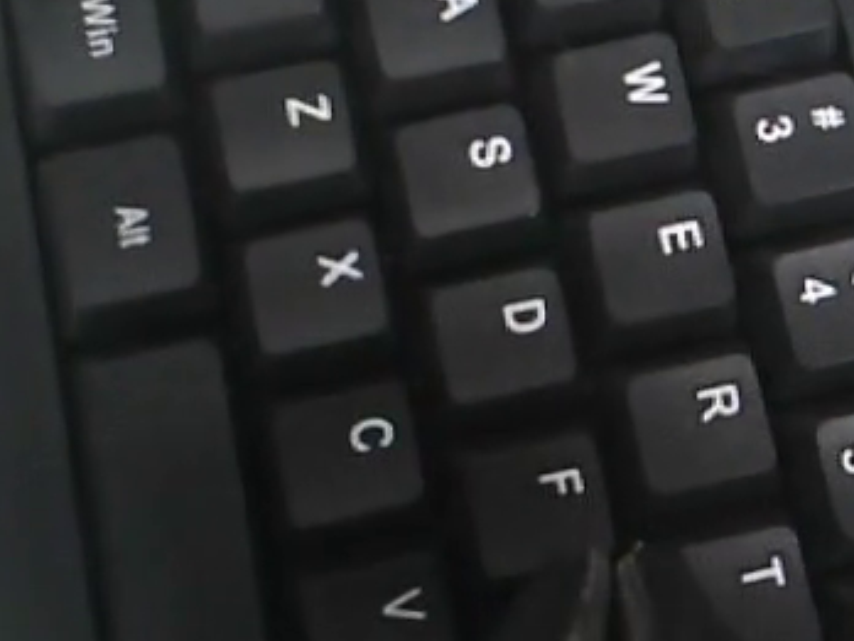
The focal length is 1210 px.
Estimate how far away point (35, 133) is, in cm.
13.9
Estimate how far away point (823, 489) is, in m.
0.130
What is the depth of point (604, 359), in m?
0.134
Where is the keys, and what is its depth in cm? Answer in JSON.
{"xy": [526, 141], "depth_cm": 13.6}
